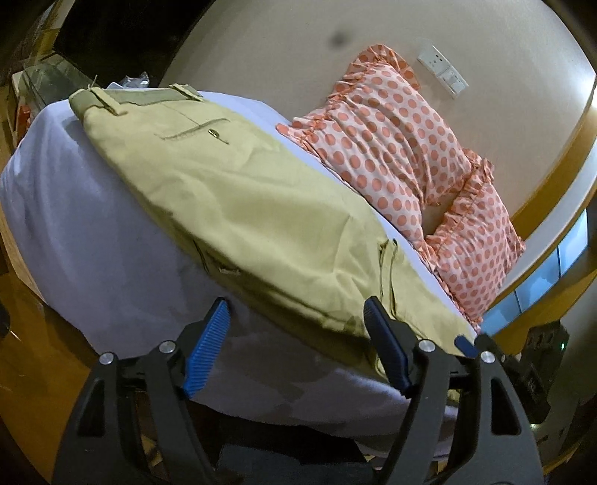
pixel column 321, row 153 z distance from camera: 45 cm
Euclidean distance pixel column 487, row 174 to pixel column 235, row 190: 81 cm
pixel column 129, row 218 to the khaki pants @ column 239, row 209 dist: 6 cm
